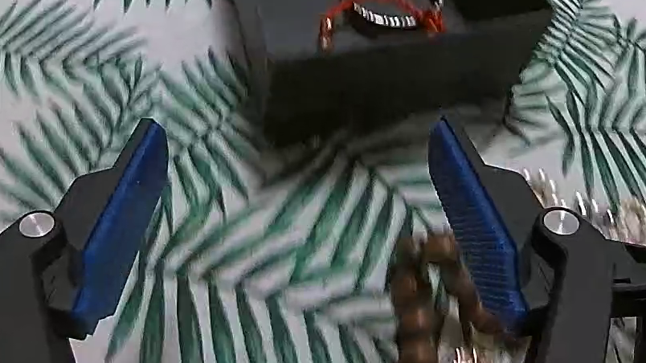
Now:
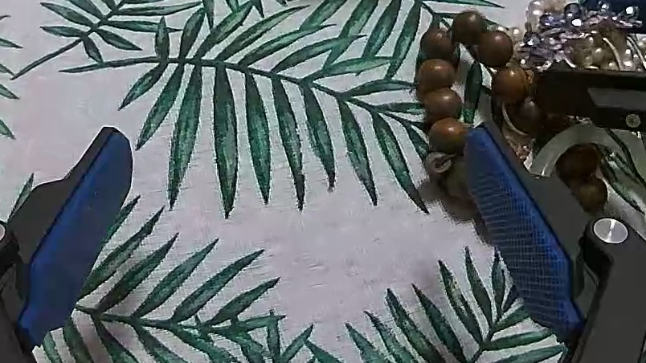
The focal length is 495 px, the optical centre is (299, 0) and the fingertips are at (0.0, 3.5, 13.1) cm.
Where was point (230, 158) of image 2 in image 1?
out of view
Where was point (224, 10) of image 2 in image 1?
[183, 205]
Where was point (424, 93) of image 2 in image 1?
[395, 306]
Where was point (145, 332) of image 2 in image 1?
out of view
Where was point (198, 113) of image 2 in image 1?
[162, 332]
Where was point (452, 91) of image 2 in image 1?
[425, 311]
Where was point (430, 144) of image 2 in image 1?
[398, 361]
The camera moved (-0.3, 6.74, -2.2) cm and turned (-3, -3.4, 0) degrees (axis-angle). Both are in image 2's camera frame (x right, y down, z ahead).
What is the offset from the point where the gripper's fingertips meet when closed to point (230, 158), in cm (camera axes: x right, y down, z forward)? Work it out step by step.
In image 1: out of view, so can't triangulate
Depth: about 15.8 cm
Right of the camera: about -2.3 cm
Down from the camera: about 5.3 cm
Offset = (right, down, depth) - fingertips = (-2.3, 5.3, 15.8) - (0.0, 3.5, 13.1) = (-2.3, 1.8, 2.7) cm
Is that point where the fingertips would close? no
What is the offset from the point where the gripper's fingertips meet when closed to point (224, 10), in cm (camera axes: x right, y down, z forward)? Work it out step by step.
In image 1: (183, 205)
Lens distortion: too large to triangulate
Depth: about 20.6 cm
Right of the camera = (x - centre x) * depth / focal length = (224 - 299) * 20.6 / 495 = -3.1 cm
Down from the camera = (y - centre y) * depth / focal length = (10 - 0) * 20.6 / 495 = 0.4 cm
Offset = (right, down, depth) - fingertips = (-3.1, 0.4, 20.6) - (0.0, 3.5, 13.1) = (-3.1, -3.1, 7.5) cm
Is that point where the fingertips would close? no
